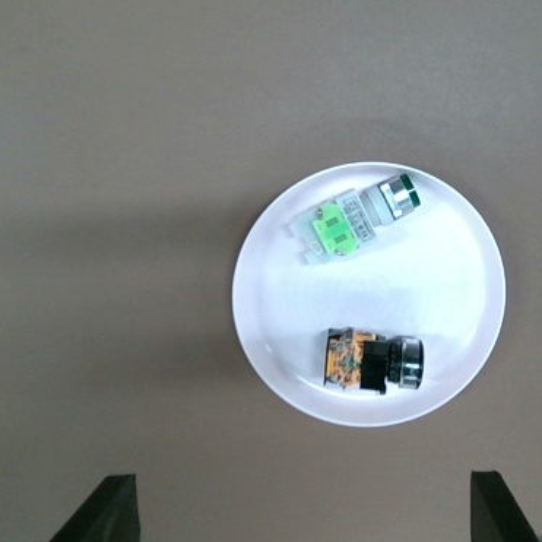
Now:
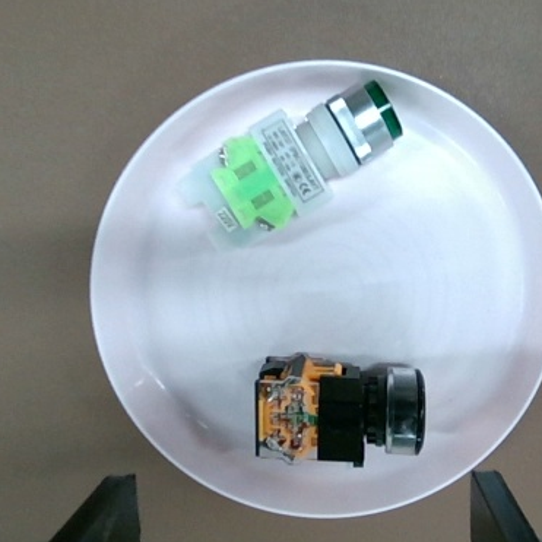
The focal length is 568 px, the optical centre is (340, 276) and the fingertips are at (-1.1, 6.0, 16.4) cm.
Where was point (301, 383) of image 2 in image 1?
[353, 343]
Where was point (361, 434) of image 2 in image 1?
[385, 375]
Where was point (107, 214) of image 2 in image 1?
[247, 241]
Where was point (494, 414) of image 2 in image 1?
[462, 369]
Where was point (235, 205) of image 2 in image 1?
[325, 241]
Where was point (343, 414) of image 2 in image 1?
[376, 363]
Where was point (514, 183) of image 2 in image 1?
[482, 235]
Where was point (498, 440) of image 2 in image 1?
[464, 385]
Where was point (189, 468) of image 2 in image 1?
[279, 390]
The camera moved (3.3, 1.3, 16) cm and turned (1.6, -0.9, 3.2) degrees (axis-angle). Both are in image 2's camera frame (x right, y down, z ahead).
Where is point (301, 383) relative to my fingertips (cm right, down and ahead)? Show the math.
Match in image 1: (353, 343)
Lens distortion: small
With the camera's turn undone = (353, 343) rotated by (-1.6, 0.9, -3.2) degrees = (366, 358)
Disparity in x = 366 - 301 = 65 px
Pixels from centre = 366 - 340 = 26 px
Depth = (focal length · move right - pixels from centre · move ahead) / disparity = (568 · 3.3 - 26 · 16) / 65 = (1874.4 - 416) / 65 = 1458.4 / 65 = 22.4 cm
Right of the camera = (x - centre x) · depth / focal length = (301 - 340) · 22.4 / 568 = -1.5 cm
Down from the camera = (y - centre y) · depth / focal length = (383 - 276) · 22.4 / 568 = 4.2 cm
Offset = (right, down, depth) - fingertips = (-1.5, 4.2, 22.4) - (-1.1, 6.0, 16.4) = (-0.4, -1.8, 6.0) cm
If I closed now, would that point be between the fingertips? no
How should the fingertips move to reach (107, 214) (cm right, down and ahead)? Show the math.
Match in image 1: (247, 241)
Lens distortion: small
With the camera's turn undone = (247, 241) rotated by (-1.6, 0.9, -3.2) degrees = (255, 262)
Disparity in x = 255 - 107 = 148 px
Pixels from centre = 255 - 340 = -85 px
Depth = (focal length · move right - pixels from centre · move ahead) / disparity = (568 · 3.3 - (-85) · 16) / 148 = (1874.4 - (-1360)) / 148 = 3234.4 / 148 = 21.9 cm
Right of the camera = (x - centre x) · depth / focal length = (107 - 340) · 21.9 / 568 = -9.0 cm
Down from the camera = (y - centre y) · depth / focal length = (214 - 276) · 21.9 / 568 = -2.4 cm
Offset = (right, down, depth) - fingertips = (-9.0, -2.4, 21.9) - (-1.1, 6.0, 16.4) = (-7.9, -8.4, 5.5) cm
If I closed now, would that point be between the fingertips? no
